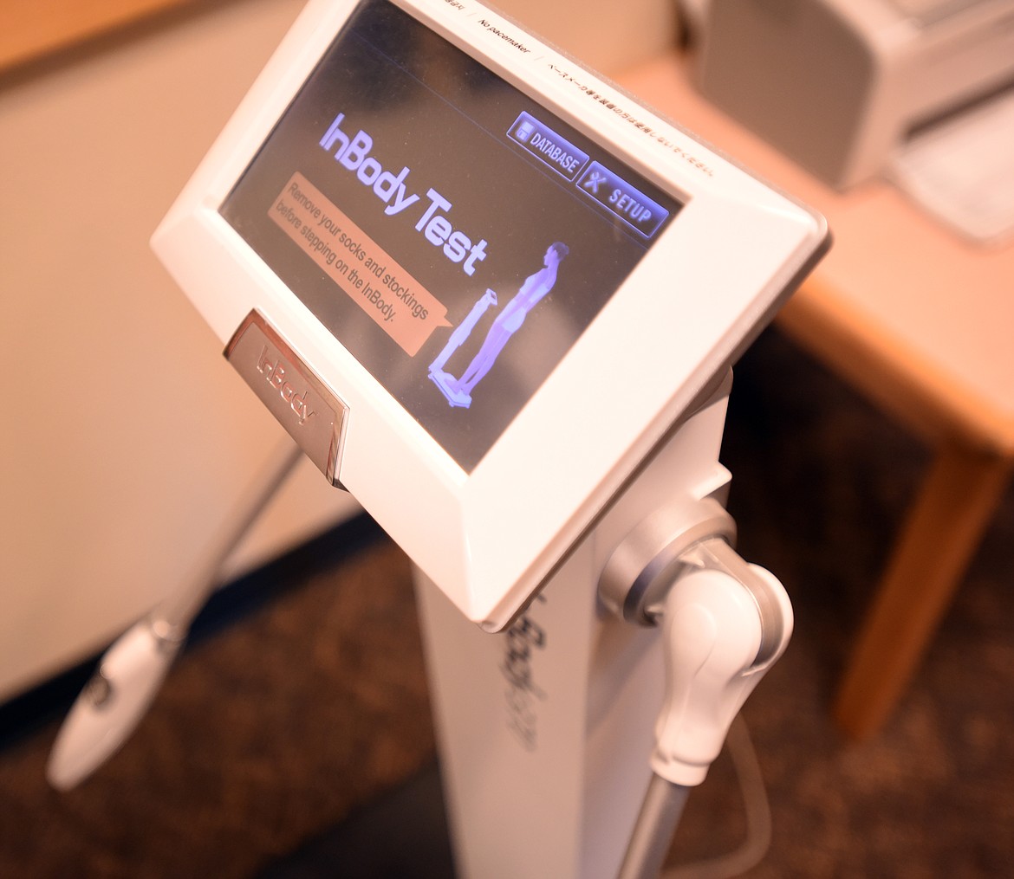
Estimate depth: the metal nameplate plate at (290, 392). (Unit: millimetres) Roughly is fine. Digits only.
400
